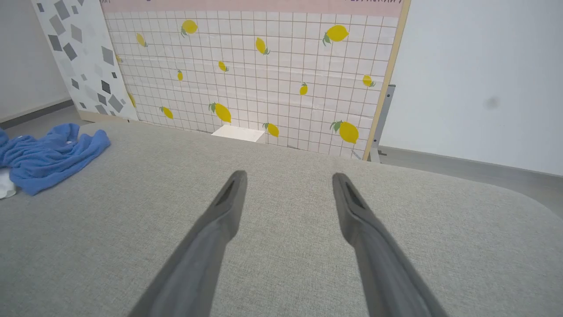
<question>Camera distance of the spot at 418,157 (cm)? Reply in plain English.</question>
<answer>The estimated depth of the spot at 418,157 from the camera is 105.3 centimeters.</answer>
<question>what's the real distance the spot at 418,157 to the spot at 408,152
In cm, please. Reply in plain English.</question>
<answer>Between the spot at 418,157 and the spot at 408,152, the distance is 5.4 centimeters.</answer>
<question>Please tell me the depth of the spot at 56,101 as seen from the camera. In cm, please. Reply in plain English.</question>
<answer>From the viewpoint of this photo, the spot at 56,101 is 155.8 centimeters away.</answer>
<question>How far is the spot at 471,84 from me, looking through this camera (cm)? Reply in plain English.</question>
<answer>From where the picture was taken, the spot at 471,84 is about 84.1 centimeters away.</answer>
